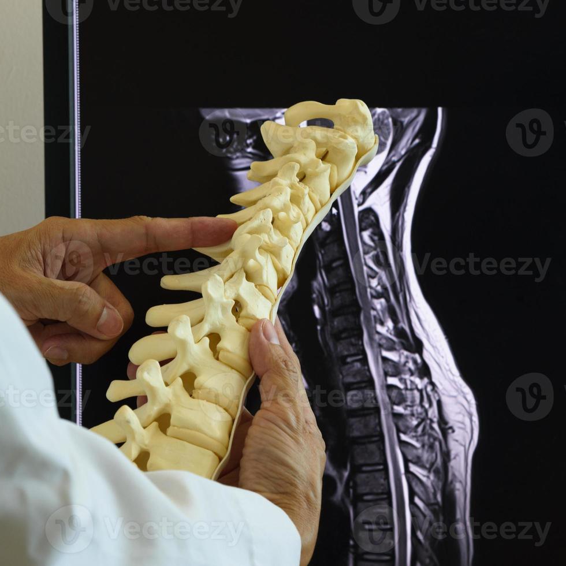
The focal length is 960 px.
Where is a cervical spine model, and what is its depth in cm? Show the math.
Pixel: (234, 295)
Opposite edges: (140, 468), (343, 99)
Size in pixels = √((343 − 140)² + (468 − 99)²) = 421 px
Actual size ≈ 21.0 cm
Depth = focal length × actual size / size in pixels = 960 × 21.0 / 421 = 47.9 cm
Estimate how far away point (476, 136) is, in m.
0.570
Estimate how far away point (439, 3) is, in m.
0.574
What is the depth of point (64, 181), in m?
0.566
